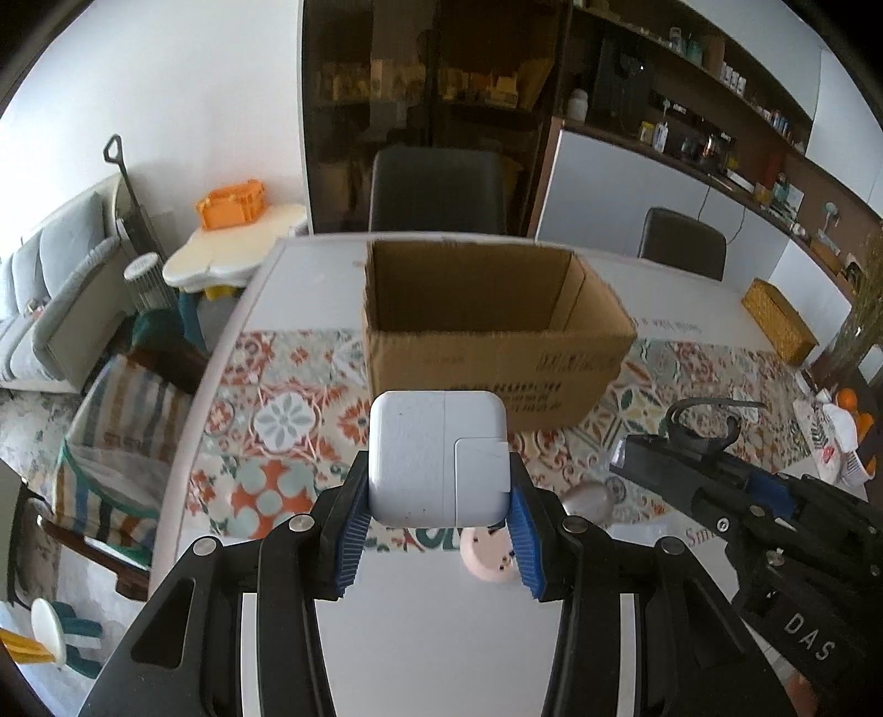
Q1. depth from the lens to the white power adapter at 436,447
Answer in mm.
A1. 106 mm

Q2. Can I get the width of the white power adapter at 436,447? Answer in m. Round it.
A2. 0.04 m

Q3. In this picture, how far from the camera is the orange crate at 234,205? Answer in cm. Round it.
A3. 111 cm

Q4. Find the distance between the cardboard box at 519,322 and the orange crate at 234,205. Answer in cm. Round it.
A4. 134 cm

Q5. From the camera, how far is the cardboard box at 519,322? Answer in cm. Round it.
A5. 42 cm

